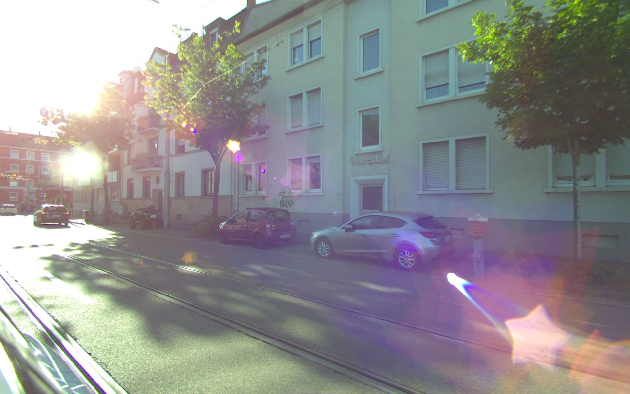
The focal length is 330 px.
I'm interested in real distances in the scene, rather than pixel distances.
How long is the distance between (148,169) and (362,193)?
60.5 feet

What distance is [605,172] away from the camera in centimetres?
853

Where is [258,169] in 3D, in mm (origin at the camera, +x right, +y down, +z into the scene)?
(-2889, -1438, 18127)

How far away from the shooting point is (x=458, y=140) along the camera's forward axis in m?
11.1

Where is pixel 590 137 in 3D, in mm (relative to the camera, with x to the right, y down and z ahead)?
(5913, -1204, 6901)

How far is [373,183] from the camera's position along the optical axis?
1356cm

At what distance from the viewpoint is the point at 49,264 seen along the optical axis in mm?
8151

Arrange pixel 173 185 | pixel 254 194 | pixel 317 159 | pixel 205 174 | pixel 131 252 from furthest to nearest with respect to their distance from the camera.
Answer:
1. pixel 173 185
2. pixel 205 174
3. pixel 254 194
4. pixel 317 159
5. pixel 131 252

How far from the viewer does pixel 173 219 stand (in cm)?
2405

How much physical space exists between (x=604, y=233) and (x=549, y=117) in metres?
4.15

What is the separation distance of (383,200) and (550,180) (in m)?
5.62

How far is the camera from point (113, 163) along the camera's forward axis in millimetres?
34134

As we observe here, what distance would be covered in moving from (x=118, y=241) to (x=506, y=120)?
583 inches

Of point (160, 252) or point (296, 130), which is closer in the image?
point (160, 252)

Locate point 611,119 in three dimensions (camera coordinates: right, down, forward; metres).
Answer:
(6.27, -1.55, 6.81)

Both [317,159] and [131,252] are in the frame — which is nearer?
[131,252]

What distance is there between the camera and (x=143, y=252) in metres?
10.6

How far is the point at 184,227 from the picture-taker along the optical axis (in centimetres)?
2211

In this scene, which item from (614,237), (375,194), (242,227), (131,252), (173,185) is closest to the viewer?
(614,237)

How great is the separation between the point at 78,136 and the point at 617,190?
27505mm

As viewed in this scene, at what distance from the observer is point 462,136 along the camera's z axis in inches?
428

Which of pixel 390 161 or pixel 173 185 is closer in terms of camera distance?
pixel 390 161

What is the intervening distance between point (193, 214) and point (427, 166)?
52.8 feet
